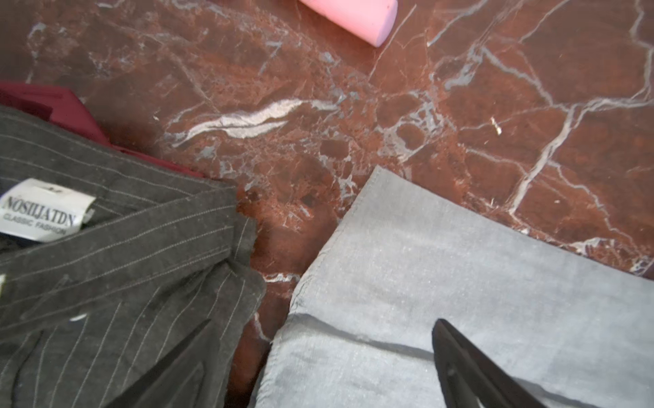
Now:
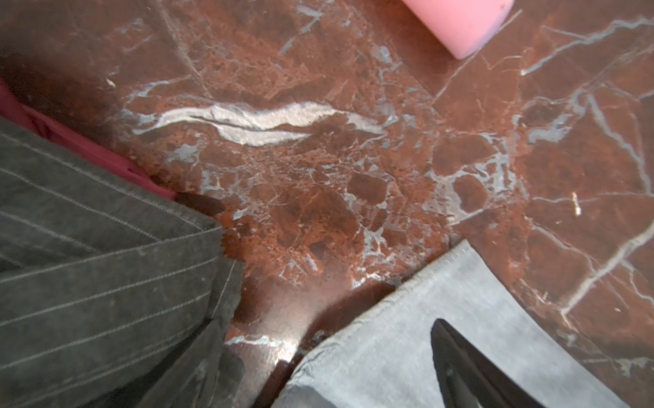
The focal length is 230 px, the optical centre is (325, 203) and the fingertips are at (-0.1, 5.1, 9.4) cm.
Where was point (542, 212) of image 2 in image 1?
[470, 138]
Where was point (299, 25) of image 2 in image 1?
[268, 53]
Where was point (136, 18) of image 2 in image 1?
[167, 75]
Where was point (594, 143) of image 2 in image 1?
[496, 79]
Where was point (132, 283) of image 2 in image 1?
[185, 217]
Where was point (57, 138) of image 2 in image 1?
[130, 154]
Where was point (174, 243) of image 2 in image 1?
[207, 194]
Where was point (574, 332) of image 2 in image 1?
[525, 227]
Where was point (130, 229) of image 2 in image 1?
[179, 192]
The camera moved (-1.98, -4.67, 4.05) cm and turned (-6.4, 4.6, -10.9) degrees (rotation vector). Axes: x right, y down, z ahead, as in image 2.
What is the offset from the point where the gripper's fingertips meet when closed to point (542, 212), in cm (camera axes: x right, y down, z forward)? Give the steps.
Same point in image 1: (470, 138)
Lens distortion: small
With the camera's turn undone = (470, 138) rotated by (6.4, -4.6, 10.9) degrees = (461, 140)
Shift in x = 461 - 542 = -81 px
Pixels from centre = 461 - 325 = 136 px
Depth = (focal length * move right - pixels from centre * move ahead) / shift = (230 * (-1.98) - 136 * 4.05) / (-81) = (-455.4 - 550.8) / (-81) = -1006.2 / (-81) = 12.4 cm
Right of the camera = (x - centre x) * depth / focal length = (542 - 325) * 12.4 / 230 = 11.7 cm
Down from the camera = (y - centre y) * depth / focal length = (212 - 203) * 12.4 / 230 = 0.5 cm
From the fingertips = (right, down, depth) - fingertips = (11.7, 0.5, 12.4) - (-0.1, 5.1, 9.4) = (11.8, -4.6, 3.0) cm
Between the fingers? no
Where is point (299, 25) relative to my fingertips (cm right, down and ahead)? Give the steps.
Same point in image 1: (268, 53)
Lens distortion: small, but non-square pixels can throw off triangulation
Estimated depth: about 11.2 cm
Right of the camera: about -1.3 cm
Down from the camera: about -8.1 cm
From the fingertips = (right, down, depth) - fingertips = (-1.3, -8.1, 11.2) - (-0.1, 5.1, 9.4) = (-1.2, -13.2, 1.8) cm
Between the fingers? no
